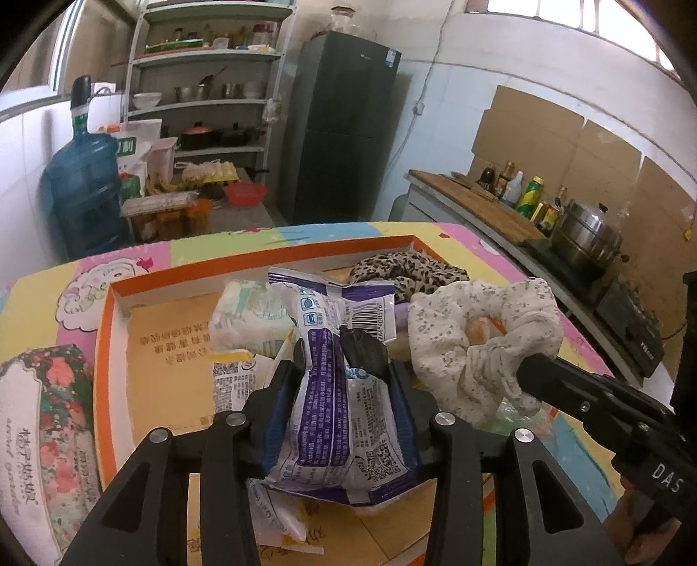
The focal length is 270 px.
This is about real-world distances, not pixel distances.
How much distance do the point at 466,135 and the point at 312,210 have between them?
1.204 m

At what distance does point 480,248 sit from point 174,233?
84.6 centimetres

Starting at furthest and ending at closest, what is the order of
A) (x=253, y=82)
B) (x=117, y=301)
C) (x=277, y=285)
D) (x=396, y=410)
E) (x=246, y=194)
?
(x=253, y=82) > (x=246, y=194) > (x=117, y=301) > (x=277, y=285) > (x=396, y=410)

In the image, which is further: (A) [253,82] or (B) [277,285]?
(A) [253,82]

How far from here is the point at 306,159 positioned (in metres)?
1.605

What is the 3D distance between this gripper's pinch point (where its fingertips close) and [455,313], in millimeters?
72

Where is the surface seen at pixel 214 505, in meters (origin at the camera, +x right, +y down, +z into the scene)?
(-0.029, 0.046, 0.041)

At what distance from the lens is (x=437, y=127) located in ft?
4.742

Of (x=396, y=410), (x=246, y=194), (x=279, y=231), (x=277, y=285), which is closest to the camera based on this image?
(x=396, y=410)

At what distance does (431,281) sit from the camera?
0.685 feet

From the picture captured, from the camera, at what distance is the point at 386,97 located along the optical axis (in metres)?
1.486

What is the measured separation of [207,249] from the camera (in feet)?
0.835

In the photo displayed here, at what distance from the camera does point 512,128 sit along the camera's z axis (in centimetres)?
100.0

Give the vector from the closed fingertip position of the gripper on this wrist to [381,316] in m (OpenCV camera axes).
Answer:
(0.021, -0.025, 0.016)

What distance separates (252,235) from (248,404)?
9.47 inches

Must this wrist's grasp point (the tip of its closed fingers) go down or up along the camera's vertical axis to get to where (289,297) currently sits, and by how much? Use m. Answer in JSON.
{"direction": "up", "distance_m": 0.035}

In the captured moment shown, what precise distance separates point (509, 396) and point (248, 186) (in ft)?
3.886

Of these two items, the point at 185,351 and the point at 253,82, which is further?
the point at 253,82

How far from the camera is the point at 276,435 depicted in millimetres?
78

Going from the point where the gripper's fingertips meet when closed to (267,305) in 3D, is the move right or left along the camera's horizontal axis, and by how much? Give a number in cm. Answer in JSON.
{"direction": "left", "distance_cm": 4.9}

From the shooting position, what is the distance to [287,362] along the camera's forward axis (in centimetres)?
10.7

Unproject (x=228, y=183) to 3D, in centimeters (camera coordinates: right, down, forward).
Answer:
(-54.4, -54.0, 110.9)

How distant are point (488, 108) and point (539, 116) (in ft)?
1.122

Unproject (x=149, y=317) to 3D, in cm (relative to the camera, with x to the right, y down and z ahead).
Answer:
(-14.8, 1.5, 16.6)

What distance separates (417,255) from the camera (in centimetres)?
25.8

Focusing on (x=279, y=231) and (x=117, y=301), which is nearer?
(x=117, y=301)

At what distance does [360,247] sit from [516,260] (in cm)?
72.5
